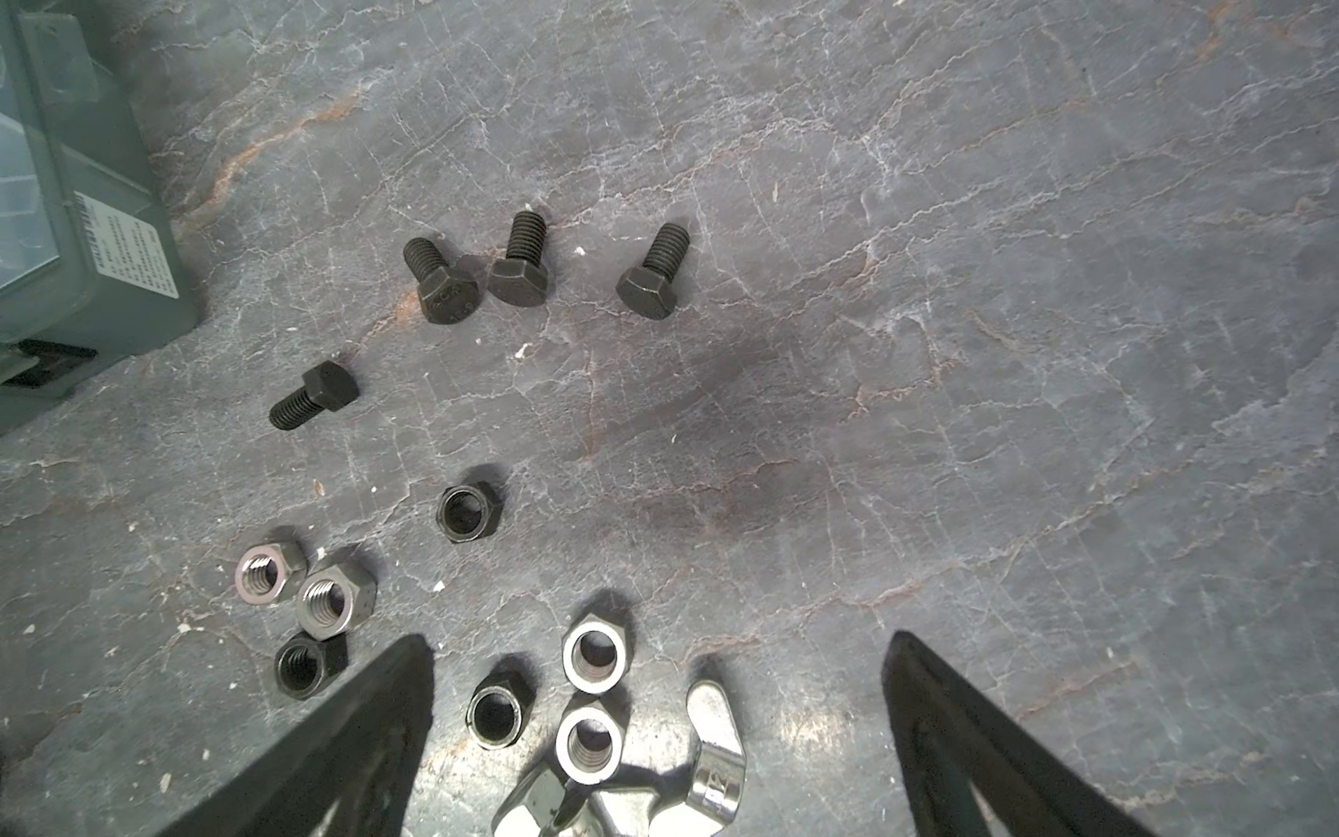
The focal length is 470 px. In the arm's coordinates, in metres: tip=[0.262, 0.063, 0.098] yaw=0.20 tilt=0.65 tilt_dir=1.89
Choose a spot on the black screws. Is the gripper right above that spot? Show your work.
Black screws: pixel (517, 266)
Going straight down, the gripper lands at: (674, 582)
Gap right in the picture ≈ -0.057 m
Gap up in the picture ≈ 0.113 m
Picture right, in the arm's axes = (cos(yaw), sin(yaw)) = (cos(0.20), sin(0.20)) = (0.980, 0.199)
Picture up, in the arm's axes = (-sin(yaw), cos(yaw)) = (-0.199, 0.980)
Move = gap right · picture right + gap up · picture up = -0.057 · (0.980, 0.199) + 0.113 · (-0.199, 0.980) = (-0.078, 0.099) m
Target = tip + move = (0.262, 0.063) + (-0.078, 0.099) = (0.184, 0.162) m
Length of the move = √((-0.078)² + 0.099²) = 0.126 m
Lined up (within 0.02 m)? 0.126 ≥ 0.02, so no
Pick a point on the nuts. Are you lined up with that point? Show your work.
Nuts: pixel (326, 598)
Going straight down, the gripper lands at: (674, 582)
Gap right in the picture ≈ -0.138 m
Gap up in the picture ≈ -0.006 m
Picture right, in the arm's axes = (cos(yaw), sin(yaw)) = (cos(0.20), sin(0.20)) = (0.980, 0.199)
Picture up, in the arm's axes = (-sin(yaw), cos(yaw)) = (-0.199, 0.980)
Move = gap right · picture right + gap up · picture up = -0.138 · (0.980, 0.199) + (-0.006) · (-0.199, 0.980) = (-0.134, -0.033) m
Target = tip + move = (0.262, 0.063) + (-0.134, -0.033) = (0.128, 0.030) m
Length of the move = √((-0.134)² + (-0.033)²) = 0.138 m
Lined up (within 0.02 m)? 0.138 ≥ 0.02, so no
